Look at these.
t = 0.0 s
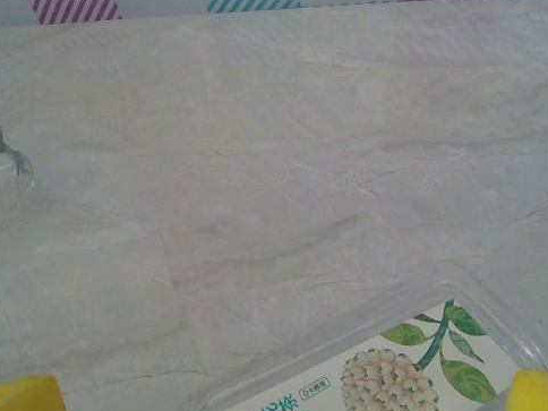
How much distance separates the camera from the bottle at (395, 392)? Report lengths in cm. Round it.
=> 11
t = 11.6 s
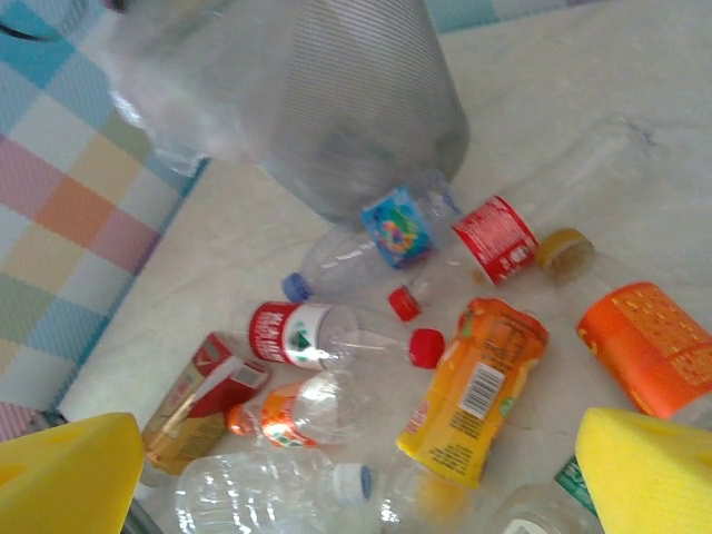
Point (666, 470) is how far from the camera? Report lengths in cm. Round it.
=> 7
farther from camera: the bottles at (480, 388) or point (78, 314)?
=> point (78, 314)
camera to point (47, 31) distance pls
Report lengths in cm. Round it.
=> 64
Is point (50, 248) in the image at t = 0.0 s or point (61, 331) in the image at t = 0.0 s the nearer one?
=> point (61, 331) in the image at t = 0.0 s
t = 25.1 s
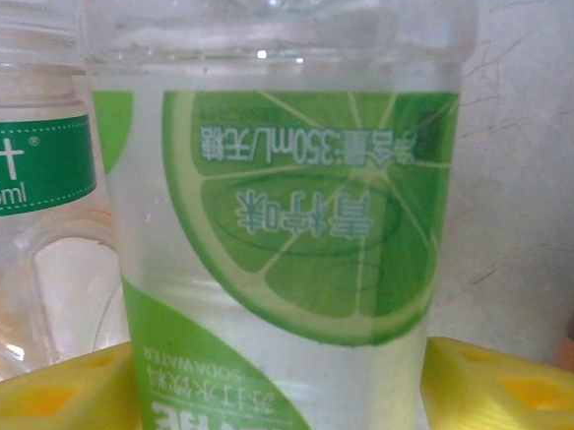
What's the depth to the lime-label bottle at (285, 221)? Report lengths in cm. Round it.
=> 5
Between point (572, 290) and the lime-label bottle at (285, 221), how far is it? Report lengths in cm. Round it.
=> 9
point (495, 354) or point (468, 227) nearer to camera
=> point (495, 354)
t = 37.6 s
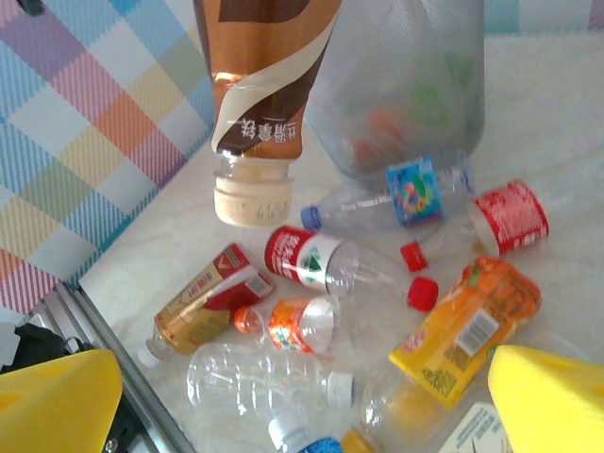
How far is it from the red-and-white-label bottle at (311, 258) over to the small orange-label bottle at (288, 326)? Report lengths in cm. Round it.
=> 7
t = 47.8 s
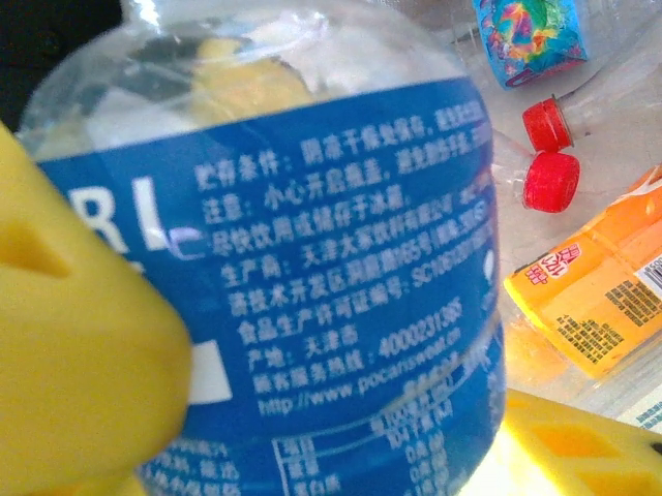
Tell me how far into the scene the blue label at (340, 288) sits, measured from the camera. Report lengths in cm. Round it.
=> 5
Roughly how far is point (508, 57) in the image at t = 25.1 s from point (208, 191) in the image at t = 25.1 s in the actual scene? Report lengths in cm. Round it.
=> 8
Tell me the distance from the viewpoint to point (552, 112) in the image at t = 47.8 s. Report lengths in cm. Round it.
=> 22
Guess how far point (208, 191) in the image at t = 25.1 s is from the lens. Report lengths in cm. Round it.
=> 5
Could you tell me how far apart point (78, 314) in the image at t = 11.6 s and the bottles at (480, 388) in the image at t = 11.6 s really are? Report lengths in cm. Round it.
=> 70
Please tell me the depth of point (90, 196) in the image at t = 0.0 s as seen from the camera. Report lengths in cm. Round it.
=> 26
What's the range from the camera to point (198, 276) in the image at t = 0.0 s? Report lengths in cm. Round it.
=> 21
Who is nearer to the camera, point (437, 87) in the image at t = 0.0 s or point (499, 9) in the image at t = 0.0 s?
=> point (437, 87) in the image at t = 0.0 s
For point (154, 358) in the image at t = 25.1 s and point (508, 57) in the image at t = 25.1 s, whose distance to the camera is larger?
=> point (508, 57) in the image at t = 25.1 s
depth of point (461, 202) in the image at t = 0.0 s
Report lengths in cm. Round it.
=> 22
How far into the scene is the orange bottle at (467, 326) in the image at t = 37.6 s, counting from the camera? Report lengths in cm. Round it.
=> 29
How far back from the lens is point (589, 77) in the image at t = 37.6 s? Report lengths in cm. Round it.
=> 45
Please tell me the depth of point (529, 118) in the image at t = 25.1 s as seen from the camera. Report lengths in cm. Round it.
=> 9
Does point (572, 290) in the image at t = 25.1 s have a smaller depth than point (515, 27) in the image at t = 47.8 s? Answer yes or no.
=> Yes
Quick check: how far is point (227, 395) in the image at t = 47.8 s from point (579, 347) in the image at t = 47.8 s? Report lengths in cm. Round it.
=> 18
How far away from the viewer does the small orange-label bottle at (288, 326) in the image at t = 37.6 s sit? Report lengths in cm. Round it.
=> 36
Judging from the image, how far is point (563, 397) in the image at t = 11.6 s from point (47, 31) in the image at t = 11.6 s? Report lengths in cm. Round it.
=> 82
